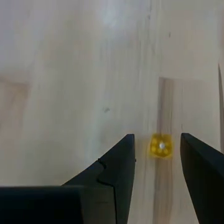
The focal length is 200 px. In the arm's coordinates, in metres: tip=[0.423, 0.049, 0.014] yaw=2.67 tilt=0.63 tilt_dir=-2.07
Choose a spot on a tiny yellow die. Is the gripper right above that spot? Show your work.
Tiny yellow die: at (161, 146)
Spot straight below the gripper: (159, 149)
Gap right in the image ≈ 0.001 m
Gap up in the image ≈ 0.003 m
Image right, in the arm's axes = (cos(yaw), sin(yaw)) = (cos(2.67), sin(2.67)) = (-0.891, 0.454)
Image up, in the arm's axes = (-sin(yaw), cos(yaw)) = (-0.454, -0.891)
Move = gap right × image right + gap up × image up = 0.001 × (-0.891, 0.454) + 0.003 × (-0.454, -0.891) = (-0.002, -0.002) m
New position = tip + move = (0.423, 0.049) + (-0.002, -0.002) = (0.421, 0.047) m
Length of the move = √((-0.002)² + (-0.002)²) = 0.003 m
Lined up (within 0.02 m)? 0.003 < 0.02, so yes
